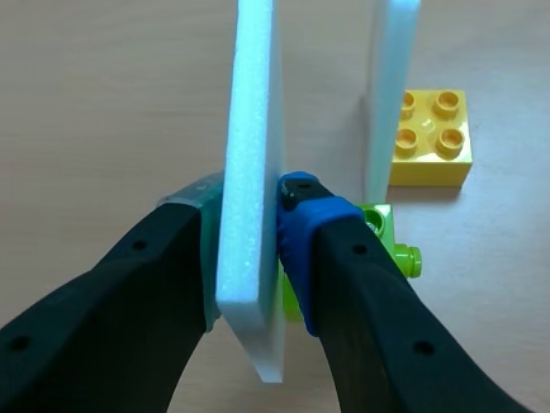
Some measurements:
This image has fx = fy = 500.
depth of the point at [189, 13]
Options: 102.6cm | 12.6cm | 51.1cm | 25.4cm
25.4cm
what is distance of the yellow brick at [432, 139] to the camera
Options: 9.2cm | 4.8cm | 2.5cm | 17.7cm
17.7cm
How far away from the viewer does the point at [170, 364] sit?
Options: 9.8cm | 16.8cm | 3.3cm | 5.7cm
9.8cm
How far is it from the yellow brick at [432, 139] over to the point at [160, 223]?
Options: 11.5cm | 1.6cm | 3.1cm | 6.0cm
11.5cm
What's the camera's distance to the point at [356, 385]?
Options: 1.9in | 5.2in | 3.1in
3.1in
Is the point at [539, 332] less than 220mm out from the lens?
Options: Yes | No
Yes
